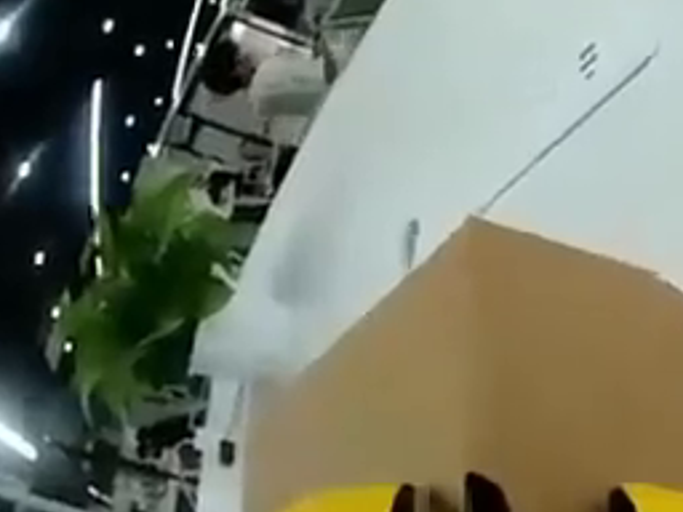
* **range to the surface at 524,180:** 29.7 centimeters
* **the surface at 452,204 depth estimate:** 38.2 centimeters
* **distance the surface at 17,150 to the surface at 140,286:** 457.1 centimeters
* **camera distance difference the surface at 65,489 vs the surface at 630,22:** 226.1 centimeters
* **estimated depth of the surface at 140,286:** 72.8 centimeters
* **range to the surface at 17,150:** 432.5 centimeters
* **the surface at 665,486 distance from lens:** 12.0 centimeters
